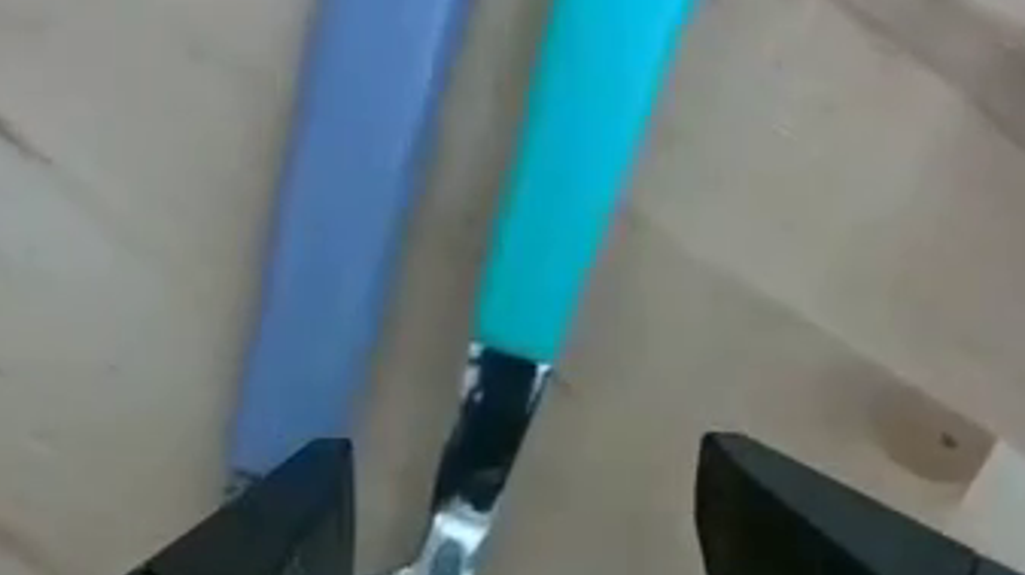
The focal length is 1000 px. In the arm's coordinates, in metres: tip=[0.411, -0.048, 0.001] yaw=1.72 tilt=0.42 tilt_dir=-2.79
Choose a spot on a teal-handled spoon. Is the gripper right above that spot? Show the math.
Teal-handled spoon: pixel (615, 56)
Where the gripper would land: (558, 485)
Error right in the image: about 0.008 m
Error up in the image: about 0.050 m
Image right, in the arm's axes = (cos(yaw), sin(yaw)) = (cos(1.72), sin(1.72)) = (-0.149, 0.989)
Image up, in the arm's axes = (-sin(yaw), cos(yaw)) = (-0.989, -0.149)
Move = error right * image right + error up * image up = 0.008 * (-0.149, 0.989) + 0.050 * (-0.989, -0.149) = (-0.051, 0.000) m
New position = tip + move = (0.411, -0.048) + (-0.051, 0.000) = (0.360, -0.048) m
Distance to move = sqrt((-0.051)^2 + 0.000^2) = 0.051 m
Lined up (within 0.02 m)? 0.051 >= 0.02, so no
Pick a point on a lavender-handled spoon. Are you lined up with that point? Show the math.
Lavender-handled spoon: pixel (360, 117)
Where the gripper would land: (558, 485)
Error right in the image: about -0.024 m
Error up in the image: about 0.044 m
Image right, in the arm's axes = (cos(yaw), sin(yaw)) = (cos(1.72), sin(1.72)) = (-0.149, 0.989)
Image up, in the arm's axes = (-sin(yaw), cos(yaw)) = (-0.989, -0.149)
Move = error right * image right + error up * image up = -0.024 * (-0.149, 0.989) + 0.044 * (-0.989, -0.149) = (-0.040, -0.030) m
New position = tip + move = (0.411, -0.048) + (-0.040, -0.030) = (0.371, -0.078) m
Distance to move = sqrt((-0.040)^2 + (-0.030)^2) = 0.050 m
Lined up (within 0.02 m)? 0.050 >= 0.02, so no
